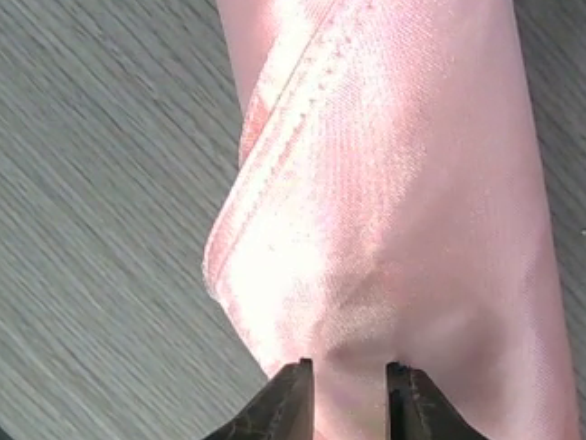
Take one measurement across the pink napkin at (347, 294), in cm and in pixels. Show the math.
Real size ≈ 7.1 cm
Edge pixels: (227, 312), (555, 264)
Apparent size = sqrt((555 - 227)^2 + (312 - 264)^2) = 331 px
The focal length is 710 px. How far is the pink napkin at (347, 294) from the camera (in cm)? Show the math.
Distance = focal length * real size / apparent size = 710 * 7.1 / 331 = 15.2 cm
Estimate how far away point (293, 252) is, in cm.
14.6
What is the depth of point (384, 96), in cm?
13.4
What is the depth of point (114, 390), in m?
0.207
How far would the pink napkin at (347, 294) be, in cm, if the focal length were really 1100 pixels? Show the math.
Distance = focal length * real size / apparent size = 1100 * 7.1 / 331 = 23.6 cm
